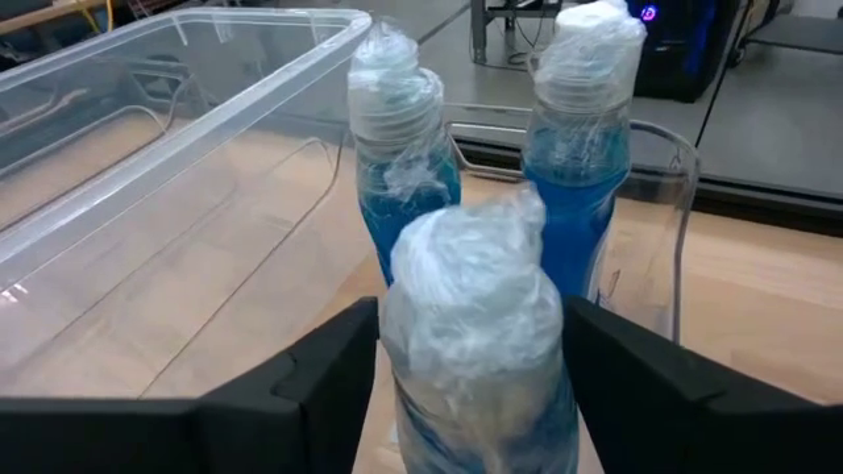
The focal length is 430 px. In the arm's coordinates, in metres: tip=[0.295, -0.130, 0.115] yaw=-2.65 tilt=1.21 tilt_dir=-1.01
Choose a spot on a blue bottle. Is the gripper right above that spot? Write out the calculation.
Blue bottle: at (481, 331)
Spot straight below the gripper: (464, 310)
Offset right in the picture ~ 0.004 m
Offset up in the picture ~ -0.017 m
Picture right, in the arm's axes = (cos(yaw), sin(yaw)) = (cos(-2.65), sin(-2.65)) = (-0.882, -0.472)
Picture up, in the arm's axes = (-sin(yaw), cos(yaw)) = (0.472, -0.882)
Move = offset right * picture right + offset up * picture up = 0.004 * (-0.882, -0.472) + (-0.017) * (0.472, -0.882) = (-0.012, 0.013) m
Target = tip + move = (0.295, -0.130) + (-0.012, 0.013) = (0.283, -0.117) m
Length of the move = sqrt((-0.012)**2 + 0.013**2) = 0.018 m
Lined up (within 0.02 m)? 0.018 < 0.02, so yes
